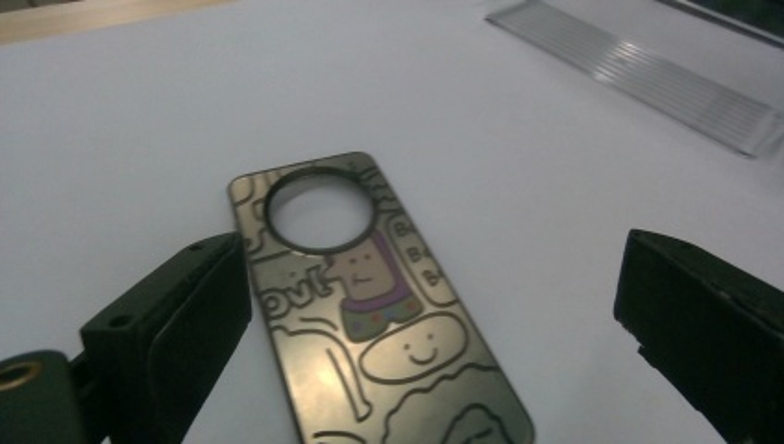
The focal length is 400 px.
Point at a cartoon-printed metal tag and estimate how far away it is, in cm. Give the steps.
Location: (396, 380)
Opposite edges: (273, 345), (449, 288)
Span in the image = √((449 − 273)² + (345 − 288)²) = 185 px
Actual span ≈ 7.6 cm
Depth = focal length × actual span ÷ span in the image = 400 × 7.6 ÷ 185 = 16.4 cm
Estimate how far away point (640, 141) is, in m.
0.288
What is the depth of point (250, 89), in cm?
27.0
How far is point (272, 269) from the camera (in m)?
0.173
